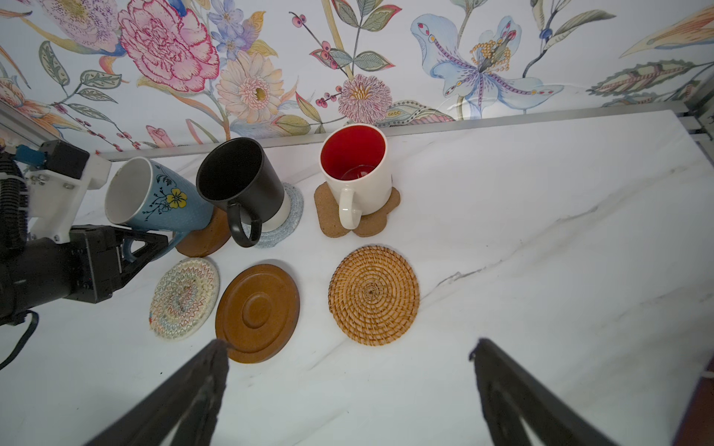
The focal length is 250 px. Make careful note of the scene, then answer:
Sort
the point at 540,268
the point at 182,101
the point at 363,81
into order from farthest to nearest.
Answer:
the point at 182,101, the point at 363,81, the point at 540,268

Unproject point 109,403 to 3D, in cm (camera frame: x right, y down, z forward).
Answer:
(-29.1, 21.5, 30.4)

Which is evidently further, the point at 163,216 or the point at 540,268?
the point at 163,216

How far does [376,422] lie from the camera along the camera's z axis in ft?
0.796

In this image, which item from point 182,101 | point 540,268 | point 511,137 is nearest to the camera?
point 540,268

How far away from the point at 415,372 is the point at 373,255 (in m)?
0.124

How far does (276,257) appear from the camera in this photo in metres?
0.350

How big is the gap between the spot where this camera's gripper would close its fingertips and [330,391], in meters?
0.208

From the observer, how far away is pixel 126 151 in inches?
23.18

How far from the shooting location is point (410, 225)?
33.0cm

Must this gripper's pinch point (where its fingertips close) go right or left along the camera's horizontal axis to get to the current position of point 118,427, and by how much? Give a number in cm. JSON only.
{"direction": "left", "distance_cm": 5.5}

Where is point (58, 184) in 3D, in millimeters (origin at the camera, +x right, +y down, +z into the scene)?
(-266, -25, 228)

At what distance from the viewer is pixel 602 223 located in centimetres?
28.2

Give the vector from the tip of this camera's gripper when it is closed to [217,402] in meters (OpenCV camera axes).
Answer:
(-0.047, 0.012, -0.007)

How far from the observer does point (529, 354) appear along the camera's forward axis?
0.794 ft

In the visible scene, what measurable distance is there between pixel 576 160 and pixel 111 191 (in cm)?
59.0

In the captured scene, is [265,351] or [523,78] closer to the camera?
[265,351]

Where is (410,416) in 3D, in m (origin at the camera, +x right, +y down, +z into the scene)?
(0.059, 0.181, 0.239)

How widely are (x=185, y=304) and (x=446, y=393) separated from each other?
1.091 ft

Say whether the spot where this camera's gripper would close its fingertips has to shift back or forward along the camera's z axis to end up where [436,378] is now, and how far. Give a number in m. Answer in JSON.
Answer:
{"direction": "forward", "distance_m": 0.153}

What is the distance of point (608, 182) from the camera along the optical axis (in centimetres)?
30.2

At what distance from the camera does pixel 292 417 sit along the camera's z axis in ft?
0.846

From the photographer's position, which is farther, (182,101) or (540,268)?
(182,101)

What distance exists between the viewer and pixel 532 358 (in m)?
0.240

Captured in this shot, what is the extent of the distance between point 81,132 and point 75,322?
16.32 inches

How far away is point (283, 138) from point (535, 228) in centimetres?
42.4

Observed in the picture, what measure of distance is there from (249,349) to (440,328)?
21.7 centimetres
